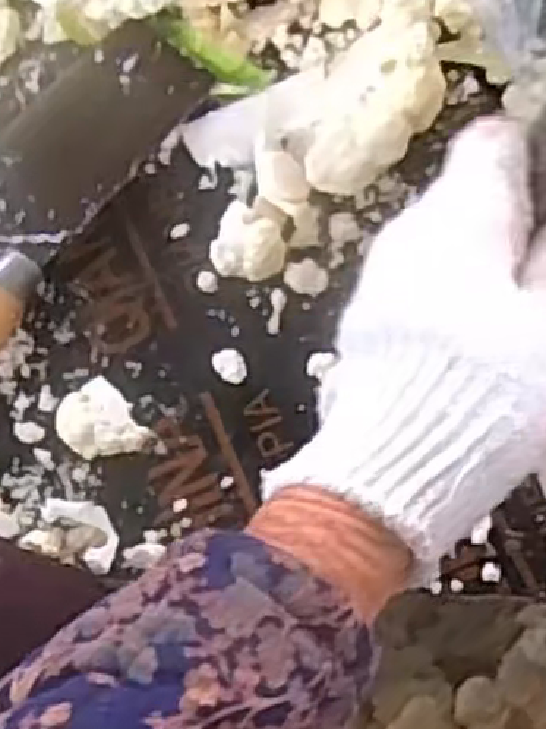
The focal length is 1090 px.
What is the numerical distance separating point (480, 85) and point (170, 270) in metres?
0.175

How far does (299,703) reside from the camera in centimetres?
27.8

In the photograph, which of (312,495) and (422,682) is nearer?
(312,495)

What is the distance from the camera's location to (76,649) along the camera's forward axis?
28.6 centimetres

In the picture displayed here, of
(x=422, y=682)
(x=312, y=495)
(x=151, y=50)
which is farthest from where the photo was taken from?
(x=422, y=682)

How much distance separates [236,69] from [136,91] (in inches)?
1.91

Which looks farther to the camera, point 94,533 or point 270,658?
point 94,533

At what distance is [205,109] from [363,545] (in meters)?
0.302

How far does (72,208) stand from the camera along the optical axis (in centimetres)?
51.1

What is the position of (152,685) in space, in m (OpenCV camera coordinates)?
(-0.031, 0.082, 0.272)

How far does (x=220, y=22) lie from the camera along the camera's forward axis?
0.539 meters

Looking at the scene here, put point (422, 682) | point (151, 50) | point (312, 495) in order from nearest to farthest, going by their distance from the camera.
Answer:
point (312, 495) → point (151, 50) → point (422, 682)

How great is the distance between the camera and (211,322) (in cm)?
50.9

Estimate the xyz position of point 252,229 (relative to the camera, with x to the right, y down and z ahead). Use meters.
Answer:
(-0.009, -0.060, 0.501)

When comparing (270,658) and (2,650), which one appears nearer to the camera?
(270,658)

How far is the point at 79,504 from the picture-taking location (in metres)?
0.476

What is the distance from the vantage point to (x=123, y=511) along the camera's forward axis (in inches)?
19.05

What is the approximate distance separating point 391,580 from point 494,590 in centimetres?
17.7

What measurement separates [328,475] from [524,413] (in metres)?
0.058

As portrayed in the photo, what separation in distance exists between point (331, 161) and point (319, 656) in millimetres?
267

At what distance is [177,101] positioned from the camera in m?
0.528

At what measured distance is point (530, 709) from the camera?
58.5 cm

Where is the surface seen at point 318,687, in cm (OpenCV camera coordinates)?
(1.2, 8.5, 28.2)
